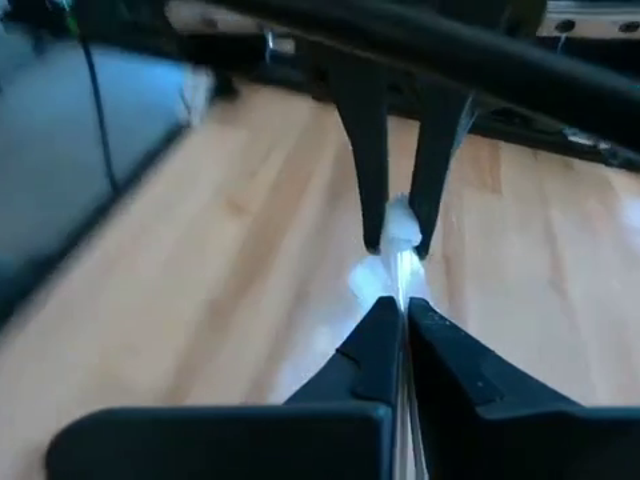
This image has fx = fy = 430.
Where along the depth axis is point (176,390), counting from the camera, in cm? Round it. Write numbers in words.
twenty-five centimetres

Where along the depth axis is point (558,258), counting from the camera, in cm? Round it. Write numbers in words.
thirty-six centimetres

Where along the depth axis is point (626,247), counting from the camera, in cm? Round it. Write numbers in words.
thirty-eight centimetres

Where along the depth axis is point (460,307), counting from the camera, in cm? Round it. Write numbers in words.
thirty-one centimetres

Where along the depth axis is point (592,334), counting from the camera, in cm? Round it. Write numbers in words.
thirty centimetres

